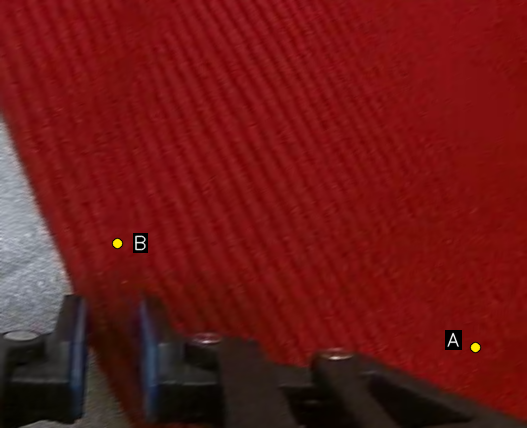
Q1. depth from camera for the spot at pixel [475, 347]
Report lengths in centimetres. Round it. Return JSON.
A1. {"estimate_cm": 20}

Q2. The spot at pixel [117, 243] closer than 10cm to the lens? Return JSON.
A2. {"estimate": false}

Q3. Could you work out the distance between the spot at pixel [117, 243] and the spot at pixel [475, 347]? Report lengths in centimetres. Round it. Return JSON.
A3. {"estimate_cm": 13}

